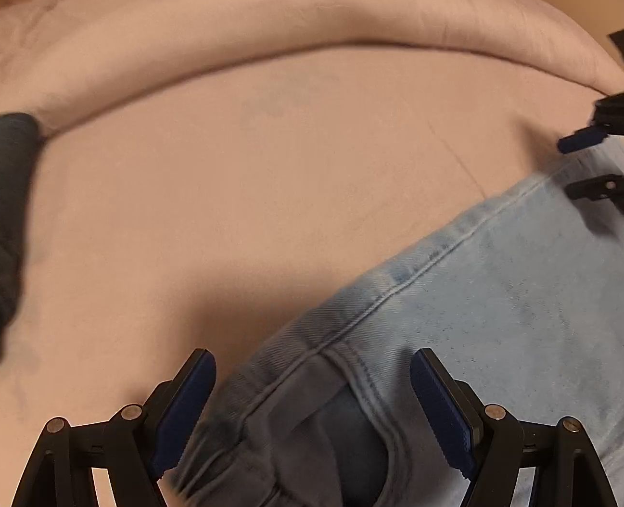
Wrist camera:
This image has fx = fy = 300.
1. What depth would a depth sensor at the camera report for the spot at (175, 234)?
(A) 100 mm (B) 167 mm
B
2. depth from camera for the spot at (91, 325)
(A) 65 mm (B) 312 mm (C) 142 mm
C
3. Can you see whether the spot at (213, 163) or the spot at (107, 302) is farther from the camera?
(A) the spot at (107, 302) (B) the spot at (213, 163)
B
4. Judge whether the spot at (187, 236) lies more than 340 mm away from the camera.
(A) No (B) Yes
A
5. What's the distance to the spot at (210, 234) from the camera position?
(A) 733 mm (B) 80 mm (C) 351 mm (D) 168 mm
D
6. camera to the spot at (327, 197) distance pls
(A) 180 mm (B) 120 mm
A
